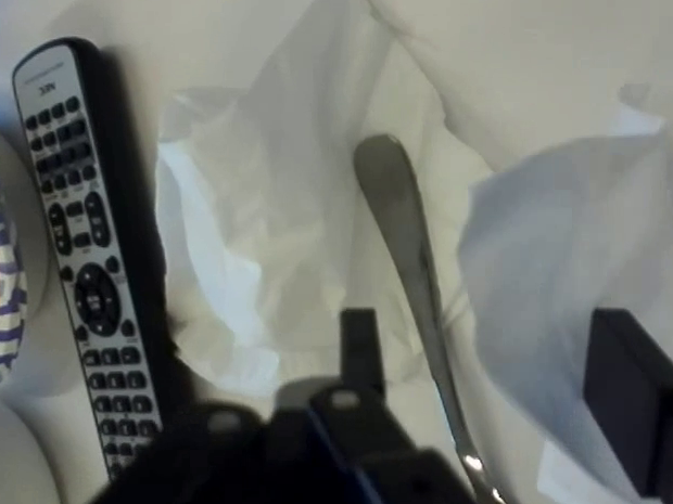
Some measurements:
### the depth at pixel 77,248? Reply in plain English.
The distance between the lens and pixel 77,248 is 12.4 inches.

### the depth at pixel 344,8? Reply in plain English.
The distance between the lens and pixel 344,8 is 9.2 inches.

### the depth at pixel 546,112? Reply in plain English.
The distance between the lens and pixel 546,112 is 8.1 inches.

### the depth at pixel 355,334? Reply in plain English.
The distance between the lens and pixel 355,334 is 5.9 inches.

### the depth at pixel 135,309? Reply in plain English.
The distance between the lens and pixel 135,309 is 11.7 inches.

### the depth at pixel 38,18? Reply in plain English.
The distance between the lens and pixel 38,18 is 13.4 inches.

